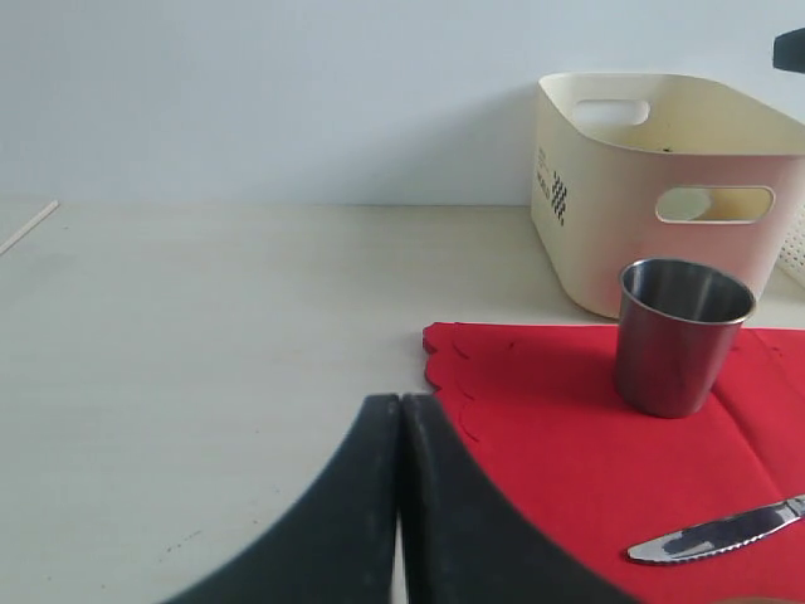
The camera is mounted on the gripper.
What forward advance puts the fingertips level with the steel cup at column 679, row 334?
About 21.1 centimeters.
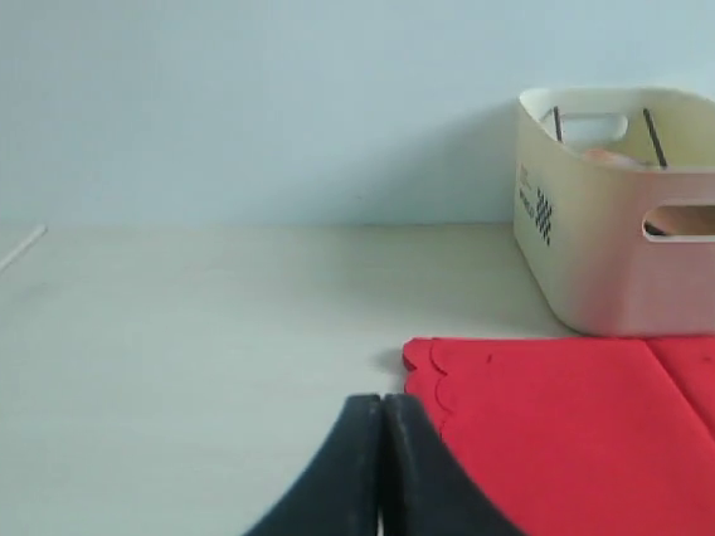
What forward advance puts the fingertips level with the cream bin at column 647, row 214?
About 31.7 centimeters.
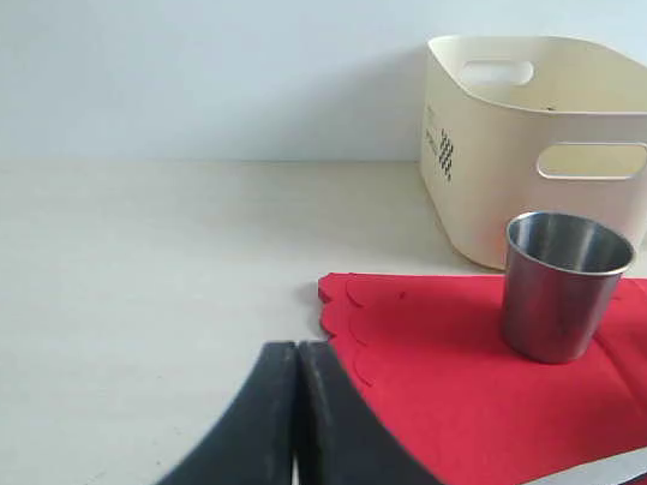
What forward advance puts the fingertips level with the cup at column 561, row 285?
About 22.3 centimeters.
